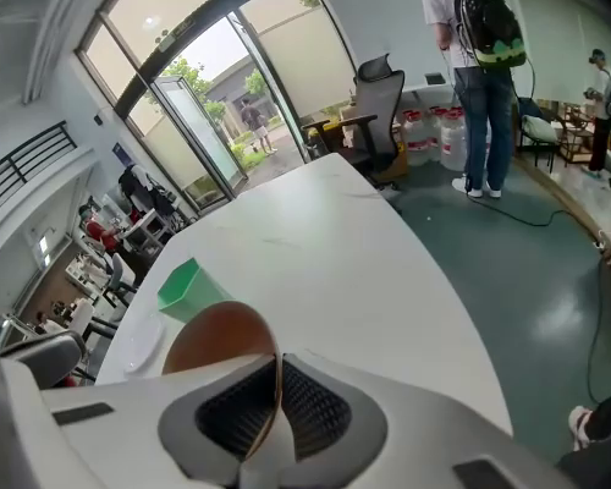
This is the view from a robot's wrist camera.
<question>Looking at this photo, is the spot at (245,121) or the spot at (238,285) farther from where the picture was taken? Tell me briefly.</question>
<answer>The spot at (245,121) sits farther back.</answer>
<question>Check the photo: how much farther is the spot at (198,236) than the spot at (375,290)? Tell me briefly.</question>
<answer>I'd say 32.1 centimetres.</answer>
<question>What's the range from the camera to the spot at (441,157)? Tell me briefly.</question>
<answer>It's 160.5 centimetres away.</answer>
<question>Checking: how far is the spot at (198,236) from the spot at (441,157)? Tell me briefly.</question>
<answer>approx 220.1 centimetres</answer>
